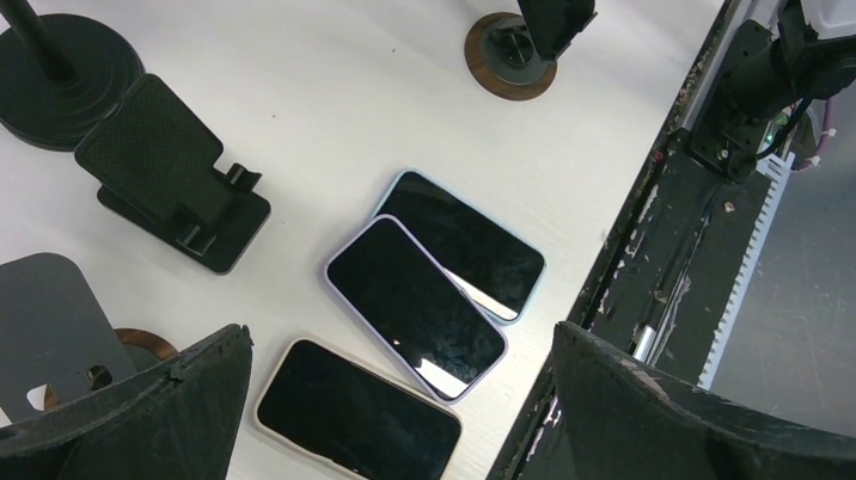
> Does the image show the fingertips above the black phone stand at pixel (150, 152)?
no
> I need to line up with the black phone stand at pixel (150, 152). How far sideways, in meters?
0.149 m left
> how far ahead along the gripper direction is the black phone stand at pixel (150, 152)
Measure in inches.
6.6 in
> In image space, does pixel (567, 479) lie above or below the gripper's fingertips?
below
